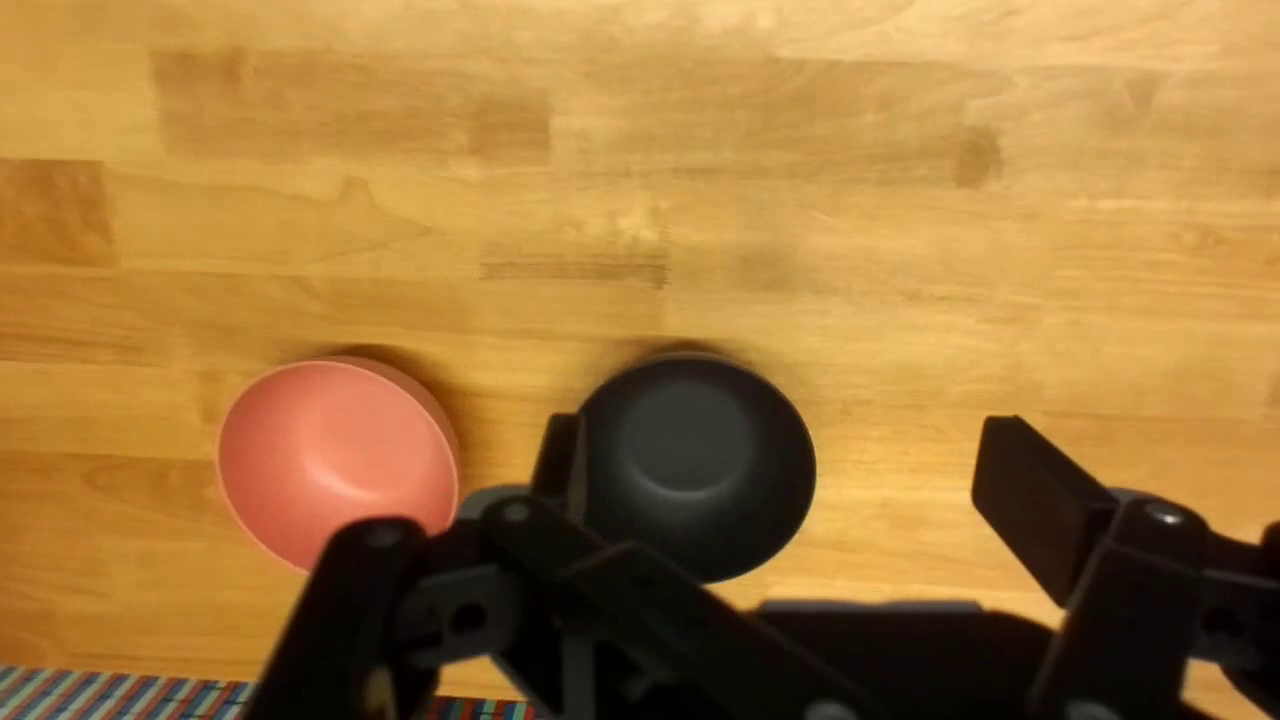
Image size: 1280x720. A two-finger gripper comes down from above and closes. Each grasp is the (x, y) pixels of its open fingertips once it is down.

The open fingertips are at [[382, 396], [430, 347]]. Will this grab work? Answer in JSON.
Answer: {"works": true}

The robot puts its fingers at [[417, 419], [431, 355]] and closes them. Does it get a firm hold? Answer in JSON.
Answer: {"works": true}

